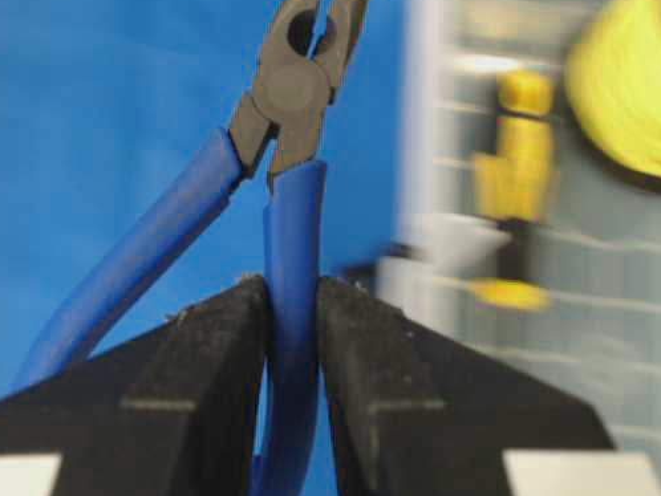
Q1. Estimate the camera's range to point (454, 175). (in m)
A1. Maybe 0.339 m.

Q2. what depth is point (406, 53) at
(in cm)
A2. Somewhere near 35.8 cm.

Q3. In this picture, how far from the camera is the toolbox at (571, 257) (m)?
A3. Close to 0.334 m.

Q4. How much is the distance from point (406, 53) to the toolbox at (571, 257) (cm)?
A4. It's about 10.6 cm.

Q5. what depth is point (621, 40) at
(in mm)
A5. 321 mm from the camera.

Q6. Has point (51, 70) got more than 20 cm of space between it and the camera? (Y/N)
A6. Y.

